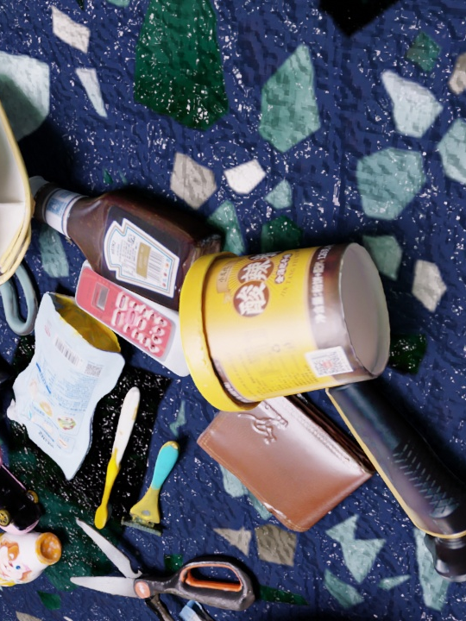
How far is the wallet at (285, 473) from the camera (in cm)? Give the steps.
Edges: (220, 412), (328, 513)
Physical size across the line of sight ≈ 12.2 cm
Apparent size = √((328 - 220)² + (513 - 412)²) = 148 px
Focal length ≈ 790 px
Depth = focal length · physical size / apparent size = 790 · 12.2 / 148 = 65.1 cm
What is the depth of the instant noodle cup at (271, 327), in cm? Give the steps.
Edges: (179, 327), (389, 327)
Physical size across the line of sight ≈ 14.8 cm
Apparent size = 389 - 179 = 210 px
Depth = focal length · physical size / apparent size = 790 · 14.8 / 210 = 55.7 cm
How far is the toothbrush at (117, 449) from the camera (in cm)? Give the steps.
Edges: (135, 387), (99, 529)
Physical size across the line of sight ≈ 14.8 cm
Apparent size = √((135 - 99)² + (529 - 387)²) = 146 px
Depth = focal length · physical size / apparent size = 790 · 14.8 / 146 = 80.1 cm
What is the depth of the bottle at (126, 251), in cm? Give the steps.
Edges: (30, 177), (195, 259)
Physical size across the line of sight ≈ 15.7 cm
Apparent size = √((195 - 30)² + (259 - 177)²) = 184 px
Depth = focal length · physical size / apparent size = 790 · 15.7 / 184 = 67.4 cm
